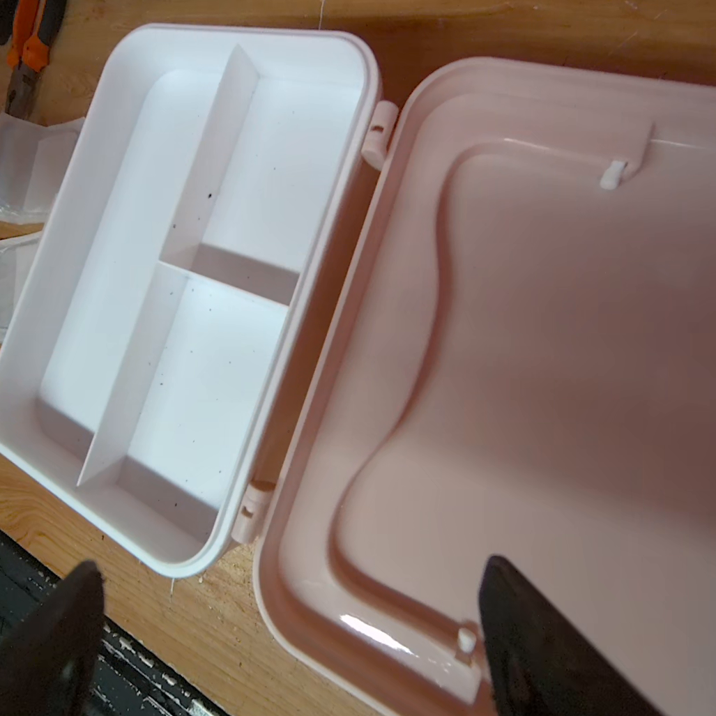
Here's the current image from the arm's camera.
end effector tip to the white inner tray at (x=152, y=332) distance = 6.2 in
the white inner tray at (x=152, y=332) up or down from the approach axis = down
